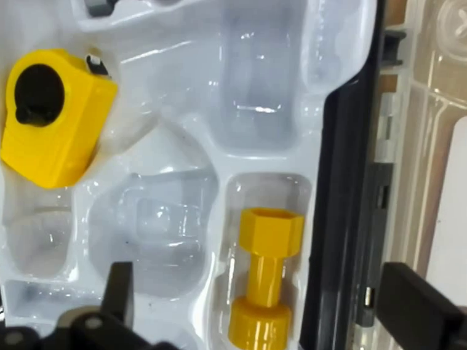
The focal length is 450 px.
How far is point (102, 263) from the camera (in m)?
0.228
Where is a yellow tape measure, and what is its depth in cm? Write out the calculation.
Position in the image: (59, 141)
Opposite edges: (28, 180), (73, 55)
Span in the image = √((73 − 28)² + (180 − 55)²) = 133 px
True span ≈ 6.3 cm
Distance from the camera = focal length × true span ÷ span in the image = 450 × 6.3 ÷ 133 = 21.3 cm
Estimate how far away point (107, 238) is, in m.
0.231
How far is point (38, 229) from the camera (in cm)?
24.4
